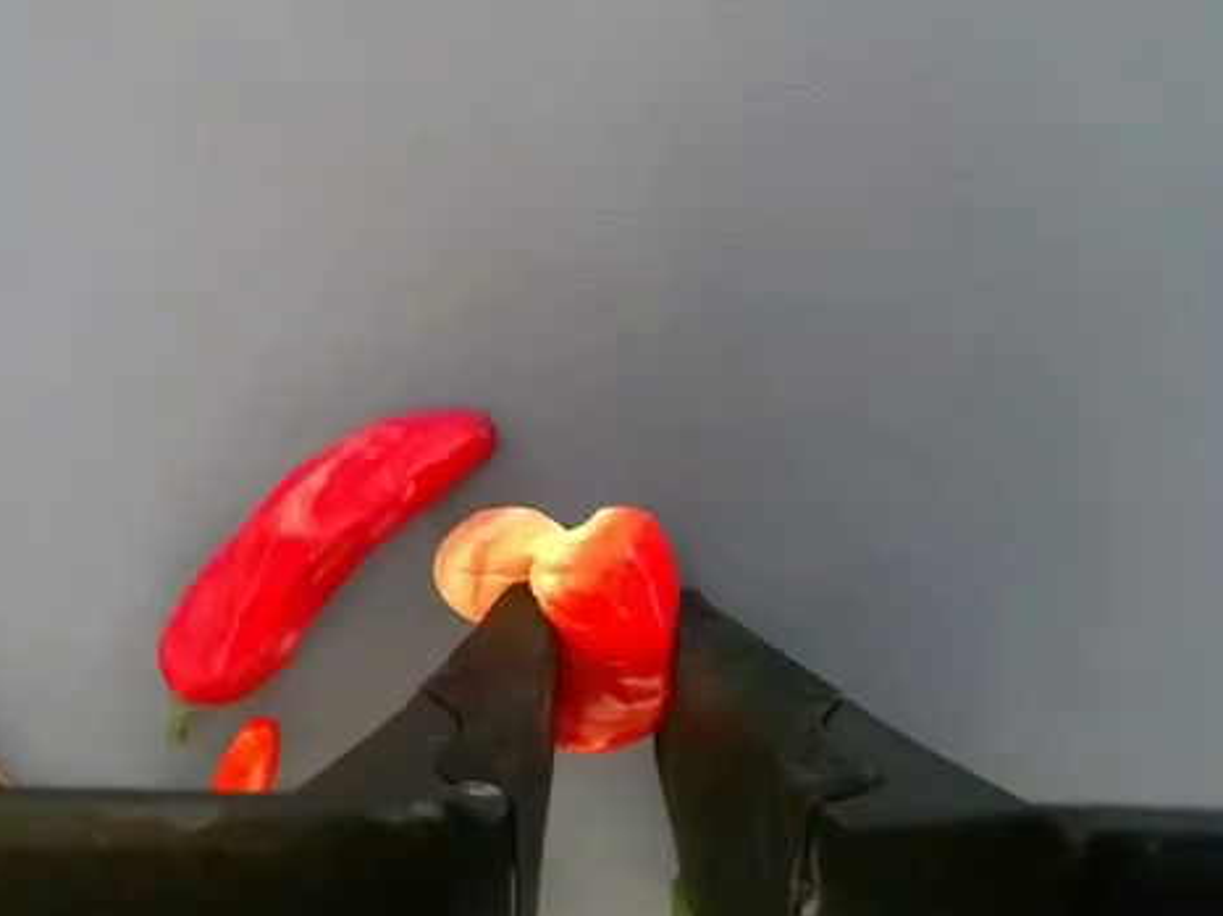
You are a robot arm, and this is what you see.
What does the red chili at [371, 481] measure across in centimeters? Format: JSON
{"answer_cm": 1.5}
Along its longest axis, how long is the red chili at [371, 481] in centimeters? Format: JSON
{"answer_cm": 5.5}
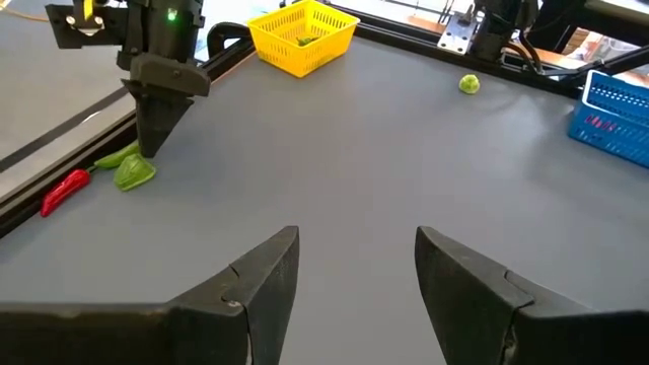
What does the green vegetable at [136, 171] measure across in centimeters? Format: JSON
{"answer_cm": 3.7}
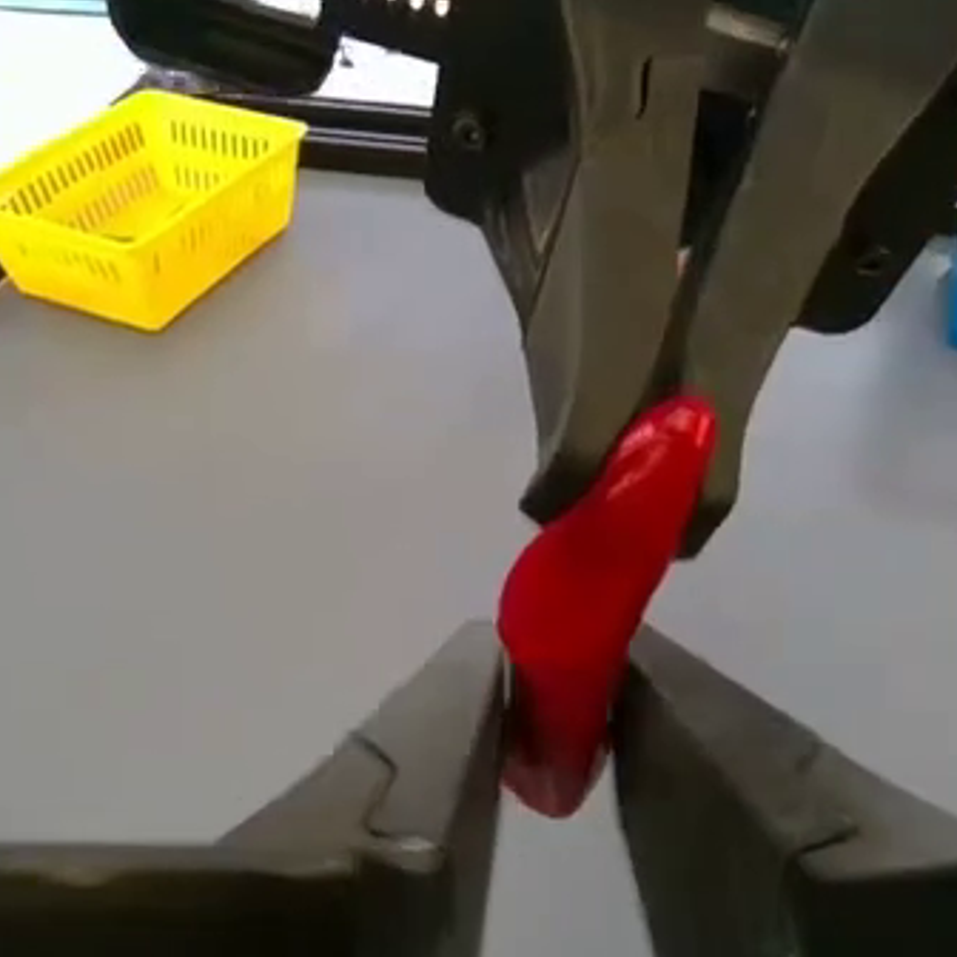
What does the glossy red plastic chili at [588, 576] measure across in centimeters? Format: JSON
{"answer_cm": 1.3}
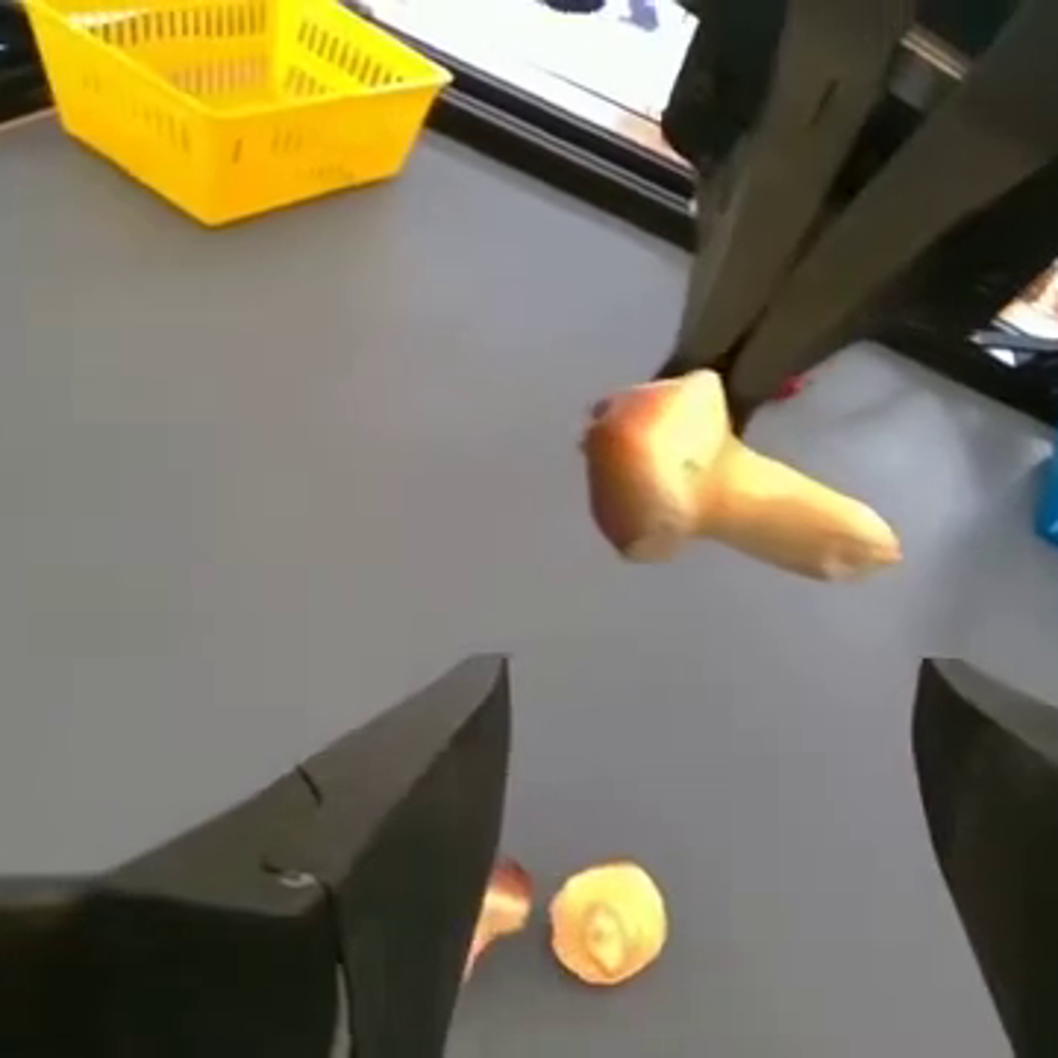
What does the small mushroom at [606, 906] measure across in centimeters? Format: JSON
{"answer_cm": 2.7}
